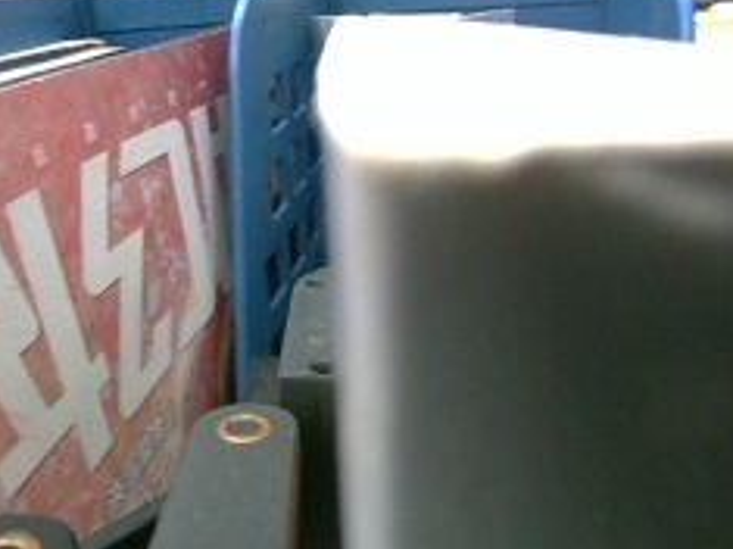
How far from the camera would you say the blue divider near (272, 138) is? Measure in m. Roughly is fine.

It's about 0.15 meters away.

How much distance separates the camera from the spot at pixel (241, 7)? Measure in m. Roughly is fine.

I'd say 0.13 meters.

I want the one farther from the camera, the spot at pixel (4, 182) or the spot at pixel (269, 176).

The spot at pixel (269, 176) is the farther one.

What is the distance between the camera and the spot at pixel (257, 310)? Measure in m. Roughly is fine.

The depth is 0.14 meters.

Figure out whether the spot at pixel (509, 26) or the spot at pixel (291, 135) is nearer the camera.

The closer one is the spot at pixel (291, 135).

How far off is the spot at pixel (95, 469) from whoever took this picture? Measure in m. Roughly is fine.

0.10 meters, roughly.

